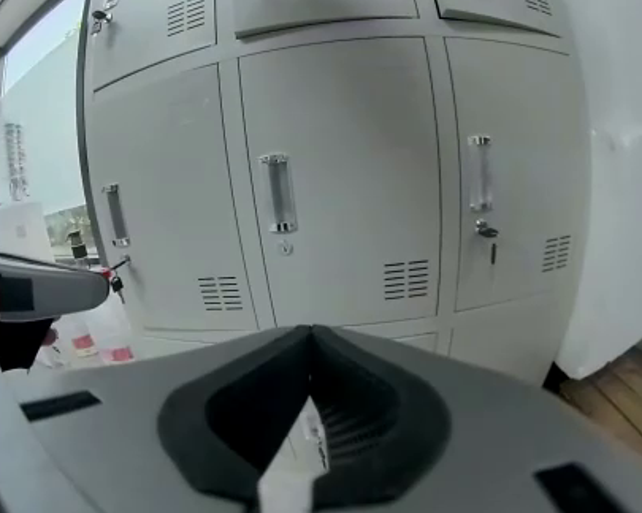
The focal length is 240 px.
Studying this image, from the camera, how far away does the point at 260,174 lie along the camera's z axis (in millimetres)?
303

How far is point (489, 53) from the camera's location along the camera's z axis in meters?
0.226

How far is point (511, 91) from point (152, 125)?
544 mm

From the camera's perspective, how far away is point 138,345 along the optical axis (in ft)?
1.426

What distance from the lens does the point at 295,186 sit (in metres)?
0.308

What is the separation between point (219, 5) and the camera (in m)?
0.212

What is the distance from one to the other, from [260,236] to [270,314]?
12.9cm

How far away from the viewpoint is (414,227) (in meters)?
0.323

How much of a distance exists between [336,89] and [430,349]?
1.425 feet

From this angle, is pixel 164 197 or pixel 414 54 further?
pixel 164 197

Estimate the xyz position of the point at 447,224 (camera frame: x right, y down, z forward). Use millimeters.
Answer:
(182, -42, 319)

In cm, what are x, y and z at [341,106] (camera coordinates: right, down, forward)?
(2.8, -19.1, 26.8)

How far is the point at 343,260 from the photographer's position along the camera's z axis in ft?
1.127

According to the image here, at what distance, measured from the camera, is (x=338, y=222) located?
324mm

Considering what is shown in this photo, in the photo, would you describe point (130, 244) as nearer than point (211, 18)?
No

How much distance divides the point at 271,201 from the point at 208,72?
0.211m

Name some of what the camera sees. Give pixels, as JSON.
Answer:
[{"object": "open locker door", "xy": [631, 154]}]
